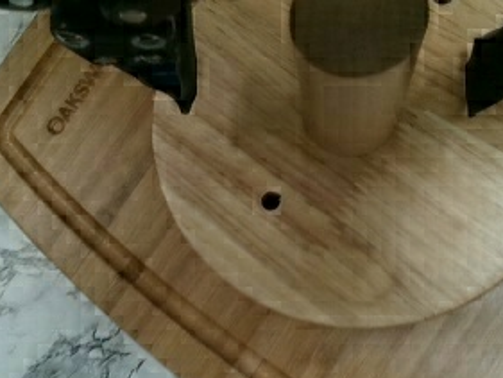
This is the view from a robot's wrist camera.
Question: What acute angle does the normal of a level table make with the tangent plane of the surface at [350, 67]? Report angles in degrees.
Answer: 86 deg

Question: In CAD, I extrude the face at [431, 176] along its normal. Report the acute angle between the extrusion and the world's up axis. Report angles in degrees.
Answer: 1 deg

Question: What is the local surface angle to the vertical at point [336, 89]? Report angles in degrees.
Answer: 1 deg

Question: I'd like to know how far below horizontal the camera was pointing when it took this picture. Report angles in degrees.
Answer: 75 deg

